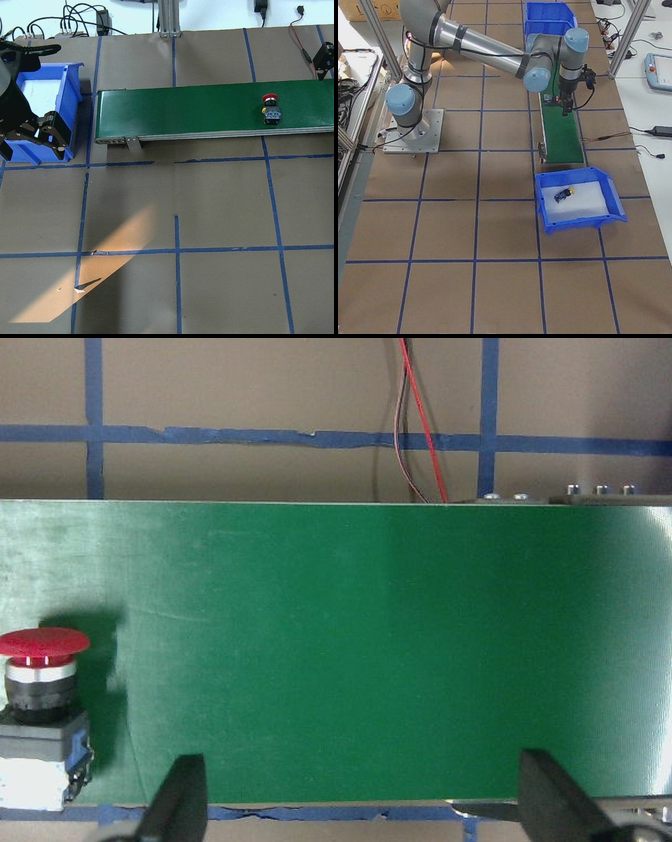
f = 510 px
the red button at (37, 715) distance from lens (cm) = 23
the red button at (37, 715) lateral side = left
